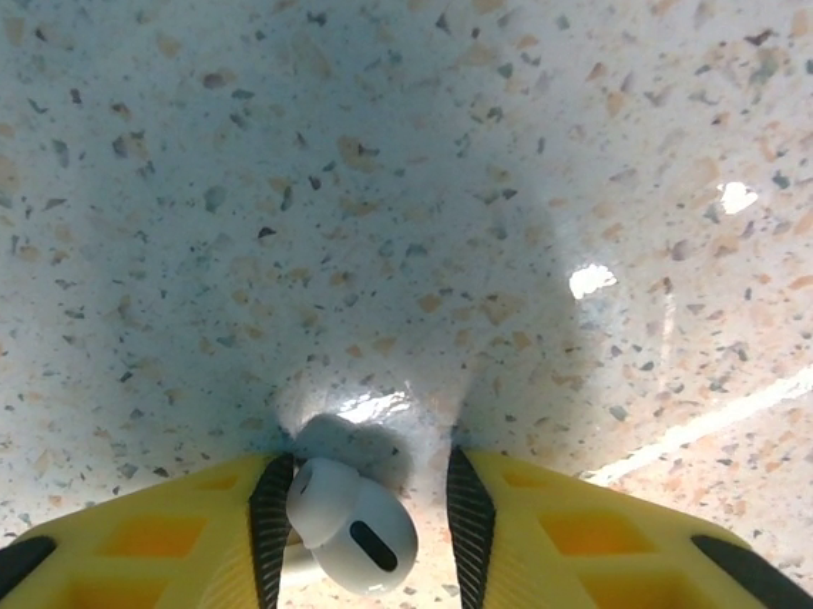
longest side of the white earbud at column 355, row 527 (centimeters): 2.2
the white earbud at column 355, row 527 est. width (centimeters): 1.6
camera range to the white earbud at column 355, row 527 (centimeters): 8.5
